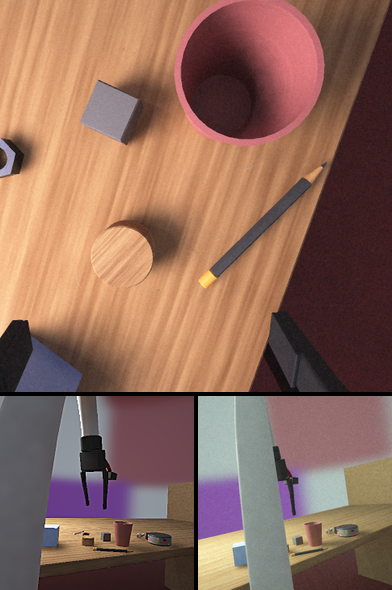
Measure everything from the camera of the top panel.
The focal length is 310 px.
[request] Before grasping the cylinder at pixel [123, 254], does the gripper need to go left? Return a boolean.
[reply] true
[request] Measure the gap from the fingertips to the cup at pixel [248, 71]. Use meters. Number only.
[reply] 0.168
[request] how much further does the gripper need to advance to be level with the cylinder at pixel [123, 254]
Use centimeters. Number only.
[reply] 10.0
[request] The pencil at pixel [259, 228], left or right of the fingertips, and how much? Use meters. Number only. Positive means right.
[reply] +0.078
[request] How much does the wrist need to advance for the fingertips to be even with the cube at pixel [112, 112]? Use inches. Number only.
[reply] 4.7
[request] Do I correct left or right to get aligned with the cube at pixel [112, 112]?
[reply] left
